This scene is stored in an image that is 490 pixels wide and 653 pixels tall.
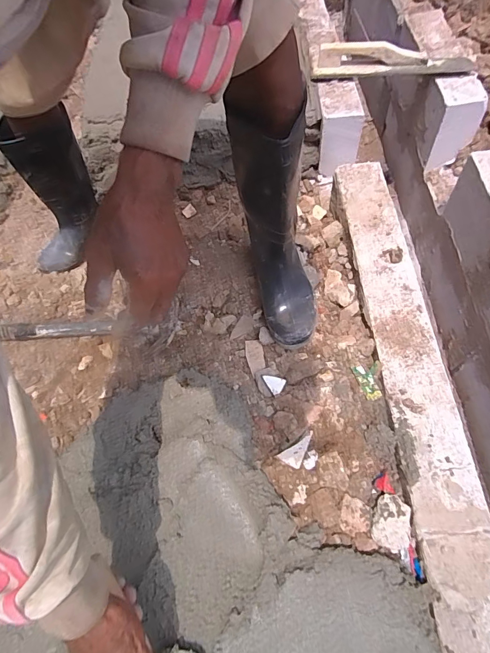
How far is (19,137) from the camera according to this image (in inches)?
29.42

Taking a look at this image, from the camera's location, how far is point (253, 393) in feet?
2.081

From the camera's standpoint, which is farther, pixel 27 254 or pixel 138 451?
pixel 27 254

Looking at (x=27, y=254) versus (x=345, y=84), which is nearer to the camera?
(x=345, y=84)

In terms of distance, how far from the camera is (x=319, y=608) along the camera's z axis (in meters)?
0.468

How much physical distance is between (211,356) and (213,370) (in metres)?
0.028

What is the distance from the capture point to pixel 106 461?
0.559 metres

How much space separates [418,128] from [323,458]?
3.282ft

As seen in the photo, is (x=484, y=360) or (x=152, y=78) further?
(x=484, y=360)

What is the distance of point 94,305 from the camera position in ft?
1.118

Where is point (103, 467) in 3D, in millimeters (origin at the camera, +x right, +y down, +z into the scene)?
(-210, 210, 554)

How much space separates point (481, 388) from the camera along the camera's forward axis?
0.864 meters

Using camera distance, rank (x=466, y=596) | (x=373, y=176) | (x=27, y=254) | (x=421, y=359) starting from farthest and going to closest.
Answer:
(x=27, y=254)
(x=373, y=176)
(x=421, y=359)
(x=466, y=596)

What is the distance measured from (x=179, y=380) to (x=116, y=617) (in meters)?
0.331

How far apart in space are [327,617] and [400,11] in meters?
1.555

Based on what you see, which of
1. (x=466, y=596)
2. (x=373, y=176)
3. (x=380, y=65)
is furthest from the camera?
(x=380, y=65)

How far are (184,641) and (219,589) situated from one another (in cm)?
6.6

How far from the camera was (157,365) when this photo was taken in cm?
66.7

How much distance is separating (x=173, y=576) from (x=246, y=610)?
10.4 centimetres

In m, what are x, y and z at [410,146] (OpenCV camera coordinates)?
(0.512, -0.555, 1.149)

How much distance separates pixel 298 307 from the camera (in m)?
0.660

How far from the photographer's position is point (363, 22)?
1506mm

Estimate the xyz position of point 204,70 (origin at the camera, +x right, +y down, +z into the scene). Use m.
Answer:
(-0.029, -0.186, 0.270)
